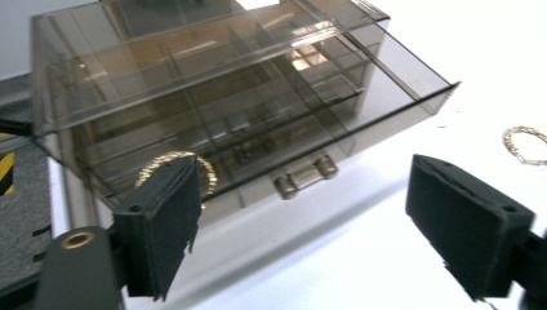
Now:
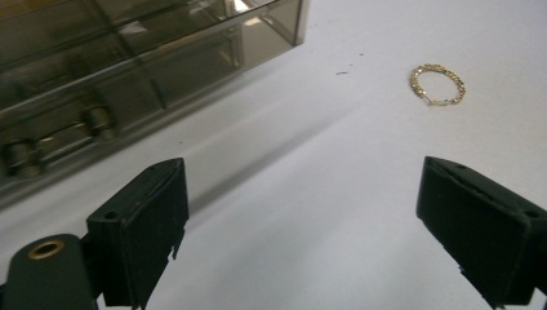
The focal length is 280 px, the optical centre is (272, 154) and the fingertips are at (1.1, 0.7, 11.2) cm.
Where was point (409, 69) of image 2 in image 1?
[504, 130]
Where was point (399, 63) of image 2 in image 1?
[494, 123]
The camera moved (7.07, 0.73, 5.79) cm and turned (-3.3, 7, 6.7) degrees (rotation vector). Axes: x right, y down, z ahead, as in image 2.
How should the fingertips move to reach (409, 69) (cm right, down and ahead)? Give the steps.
In image 1: (504, 130)
Lens distortion: small
Without the rotation = (504, 130) rotated by (3.3, -7, -6.7) degrees = (448, 93)
Disparity in x = 448 - 409 = 39 px
Pixels from centre = 448 - 272 = 176 px
Depth = (focal length * move right - pixels from centre * move ahead) / disparity = (280 * 7.07 - 176 * 5.79) / 39 = (1979.6 - 1019.04) / 39 = 960.56 / 39 = 24.6 cm
Right of the camera = (x - centre x) * depth / focal length = (409 - 272) * 24.6 / 280 = 12.0 cm
Down from the camera = (y - centre y) * depth / focal length = (69 - 154) * 24.6 / 280 = -7.5 cm
Offset = (right, down, depth) - fingertips = (12.0, -7.5, 24.6) - (1.1, 0.7, 11.2) = (10.9, -8.2, 13.4) cm
Between the fingers? no
